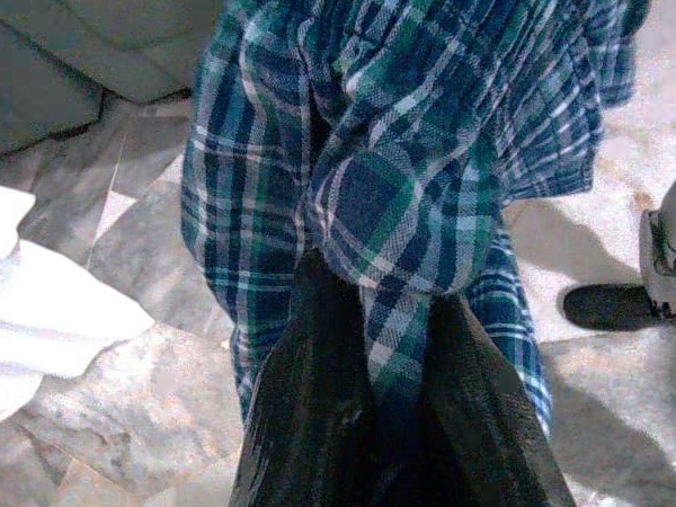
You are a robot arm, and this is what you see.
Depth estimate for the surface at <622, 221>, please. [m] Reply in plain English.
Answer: From where the picture was taken, the surface at <622, 221> is about 0.677 m away.
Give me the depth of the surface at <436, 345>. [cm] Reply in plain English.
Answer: From the viewpoint of this photo, the surface at <436, 345> is 6.4 cm away.
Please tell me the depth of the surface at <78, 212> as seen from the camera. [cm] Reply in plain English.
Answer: In camera coordinates, the surface at <78, 212> has a depth of 106.1 cm.
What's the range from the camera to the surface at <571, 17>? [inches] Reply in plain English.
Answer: The surface at <571, 17> sits 3.5 in from the camera.
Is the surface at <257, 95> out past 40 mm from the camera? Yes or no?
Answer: yes
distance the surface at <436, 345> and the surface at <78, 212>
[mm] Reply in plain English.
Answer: Going straight from the surface at <436, 345> to the surface at <78, 212> covers 1181 mm.
